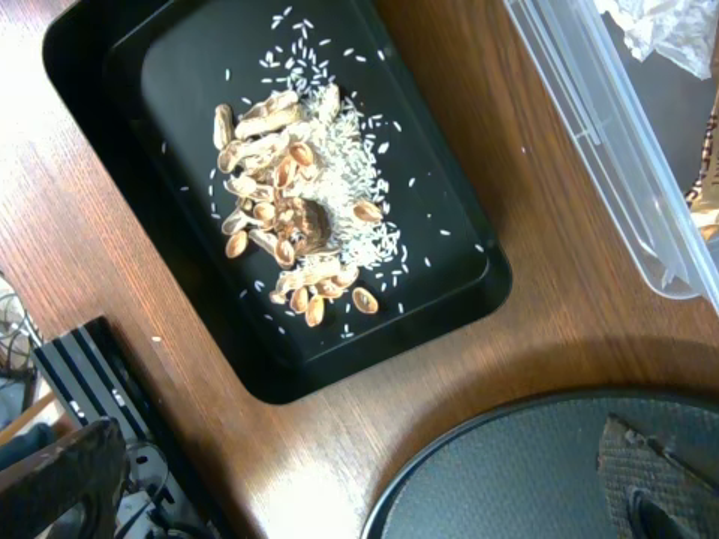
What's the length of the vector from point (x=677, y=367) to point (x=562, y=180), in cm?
14.6 centimeters
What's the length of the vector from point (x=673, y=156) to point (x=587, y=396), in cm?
15.9 centimeters
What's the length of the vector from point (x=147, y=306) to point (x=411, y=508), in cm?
25.2 centimeters
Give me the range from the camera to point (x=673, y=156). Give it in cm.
27.7 centimeters
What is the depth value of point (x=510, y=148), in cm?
29.3 centimeters
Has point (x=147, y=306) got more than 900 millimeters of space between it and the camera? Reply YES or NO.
NO
